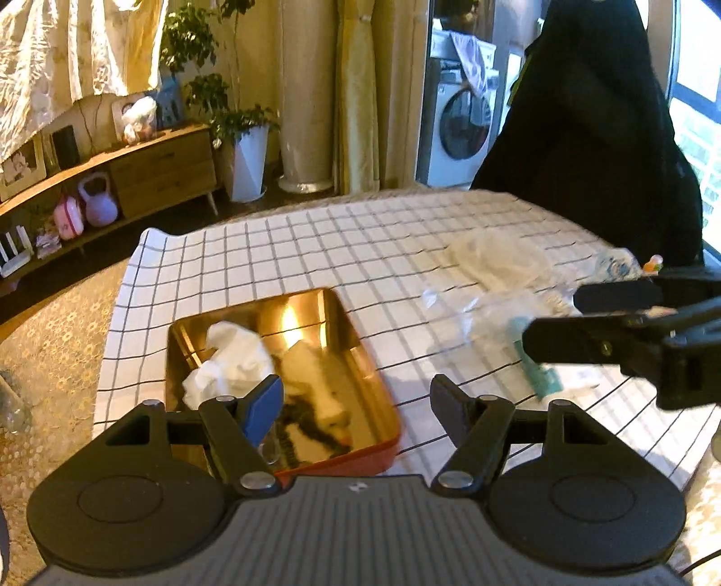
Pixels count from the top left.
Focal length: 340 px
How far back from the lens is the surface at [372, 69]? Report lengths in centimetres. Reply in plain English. Measured from the camera, the surface at [372, 69] is 137.4 cm away.
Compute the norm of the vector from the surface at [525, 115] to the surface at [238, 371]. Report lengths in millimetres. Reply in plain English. The straight-line distance between the surface at [525, 115] and the surface at [238, 371] is 919 mm.
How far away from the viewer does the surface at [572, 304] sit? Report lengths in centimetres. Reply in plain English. The surface at [572, 304] has a depth from the camera of 40.2 cm.
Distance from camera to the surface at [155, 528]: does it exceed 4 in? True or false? False.
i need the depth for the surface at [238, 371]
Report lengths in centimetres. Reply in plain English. The surface at [238, 371] appears at a camera distance of 30.7 cm.
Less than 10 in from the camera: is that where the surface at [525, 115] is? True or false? False.
